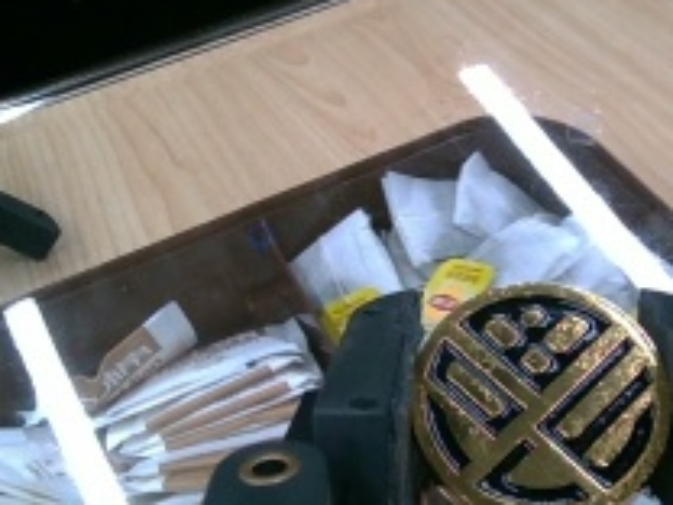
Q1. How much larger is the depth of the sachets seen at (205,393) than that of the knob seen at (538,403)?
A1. From the viewpoint, the sachets seen at (205,393) is farther than the knob seen at (538,403) by approximately 15.7cm.

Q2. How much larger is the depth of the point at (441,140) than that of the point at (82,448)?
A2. From the viewpoint, the point at (441,140) is farther than the point at (82,448) by approximately 4.2cm.

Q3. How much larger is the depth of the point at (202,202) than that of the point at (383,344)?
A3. From the viewpoint, the point at (202,202) is farther than the point at (383,344) by approximately 28.1cm.

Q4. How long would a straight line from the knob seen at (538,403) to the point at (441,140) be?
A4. The distance of the knob seen at (538,403) from the point at (441,140) is about 20.6cm.

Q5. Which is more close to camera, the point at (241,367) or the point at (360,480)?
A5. When the point at (241,367) and the point at (360,480) are compared by distance to the camera, the closer is the point at (360,480).

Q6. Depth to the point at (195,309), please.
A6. From where the picture was taken, the point at (195,309) is about 27.8cm away.

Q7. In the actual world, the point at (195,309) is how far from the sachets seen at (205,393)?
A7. A straight line from the point at (195,309) to the sachets seen at (205,393) would be 4.4cm long.

